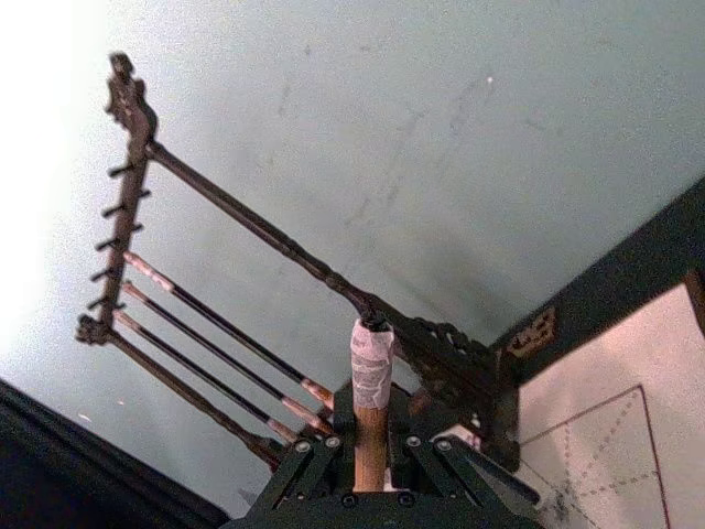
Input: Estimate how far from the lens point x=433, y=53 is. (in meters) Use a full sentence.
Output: Point x=433, y=53 lies at roughly 0.311 m from the camera.
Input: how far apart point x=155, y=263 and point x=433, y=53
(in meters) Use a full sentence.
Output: The distance from point x=155, y=263 to point x=433, y=53 is 0.426 m.
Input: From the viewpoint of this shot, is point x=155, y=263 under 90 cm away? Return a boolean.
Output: true
